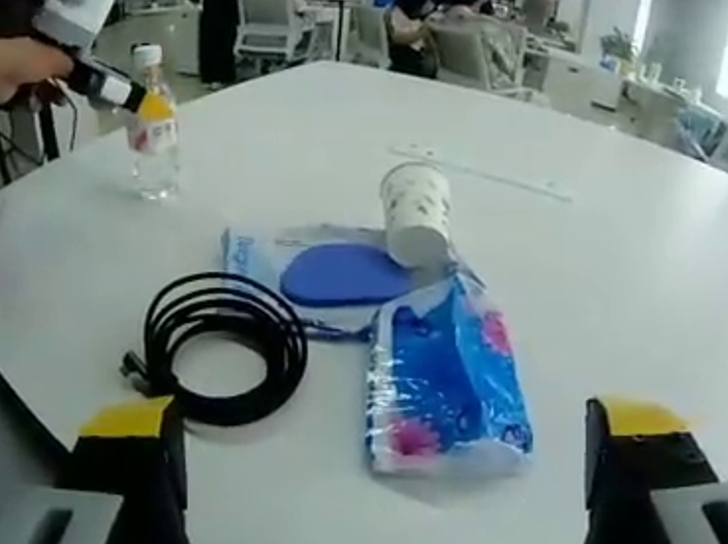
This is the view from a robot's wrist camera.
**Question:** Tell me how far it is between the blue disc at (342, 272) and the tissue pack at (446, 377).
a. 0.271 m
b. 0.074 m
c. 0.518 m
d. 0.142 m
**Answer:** d

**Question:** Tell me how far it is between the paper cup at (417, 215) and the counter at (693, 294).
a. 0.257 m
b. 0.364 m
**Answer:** b

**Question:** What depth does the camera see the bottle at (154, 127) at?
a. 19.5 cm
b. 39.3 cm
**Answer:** b

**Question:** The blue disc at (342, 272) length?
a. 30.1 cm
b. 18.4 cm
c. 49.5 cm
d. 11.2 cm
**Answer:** d

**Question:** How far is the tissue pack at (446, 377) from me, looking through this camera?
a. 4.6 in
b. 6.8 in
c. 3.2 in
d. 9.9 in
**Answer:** d

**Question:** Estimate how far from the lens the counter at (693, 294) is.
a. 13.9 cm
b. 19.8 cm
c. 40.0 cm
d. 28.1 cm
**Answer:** c

